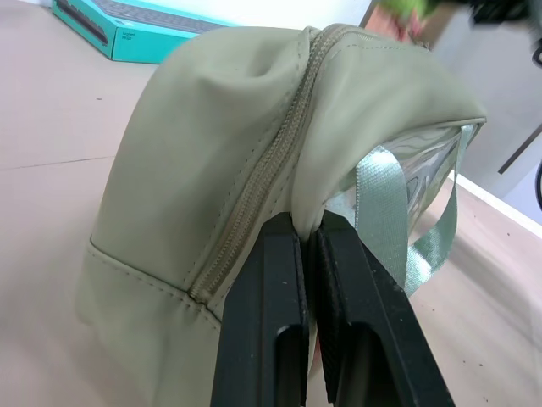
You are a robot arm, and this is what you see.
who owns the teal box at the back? Can't tell from the photo.
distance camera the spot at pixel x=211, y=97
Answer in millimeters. about 100 mm
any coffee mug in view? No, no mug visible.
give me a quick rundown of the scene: A black gripper is at a pale green, leather-like bag with a zipper, sitting on a light pinkish surface. A shiny light green ribbon-like strap hangs on the right side of the bag. A teal box sits behind it at the upper left, and there are some blurry items at the upper right.
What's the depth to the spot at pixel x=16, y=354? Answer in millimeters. about 135 mm
